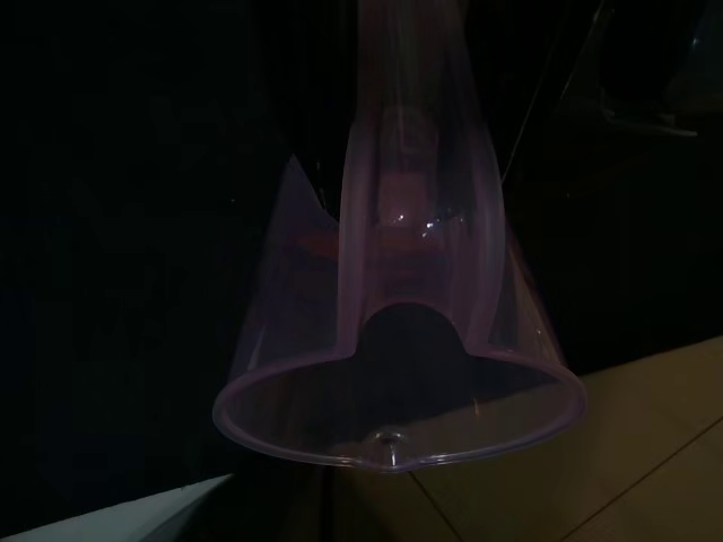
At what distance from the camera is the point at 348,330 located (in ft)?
0.249

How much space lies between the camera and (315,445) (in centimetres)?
13.1

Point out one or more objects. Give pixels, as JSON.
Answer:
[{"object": "cup", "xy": [395, 340]}]

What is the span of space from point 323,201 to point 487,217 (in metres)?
0.026

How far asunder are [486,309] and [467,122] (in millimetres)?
31

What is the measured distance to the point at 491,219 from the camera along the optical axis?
7.1cm

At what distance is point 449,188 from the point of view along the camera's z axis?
0.246 feet

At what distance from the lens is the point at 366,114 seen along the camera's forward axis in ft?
0.233

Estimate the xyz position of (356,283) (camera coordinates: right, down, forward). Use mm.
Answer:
(-1, 1, 73)

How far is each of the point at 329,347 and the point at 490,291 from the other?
29mm

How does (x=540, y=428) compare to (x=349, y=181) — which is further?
(x=540, y=428)

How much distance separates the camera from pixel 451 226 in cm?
7.5

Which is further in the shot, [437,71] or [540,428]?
[540,428]

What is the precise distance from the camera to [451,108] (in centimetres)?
7.4

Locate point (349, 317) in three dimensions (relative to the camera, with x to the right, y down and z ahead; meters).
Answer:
(-0.002, 0.007, 0.075)

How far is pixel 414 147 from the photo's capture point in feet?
0.249
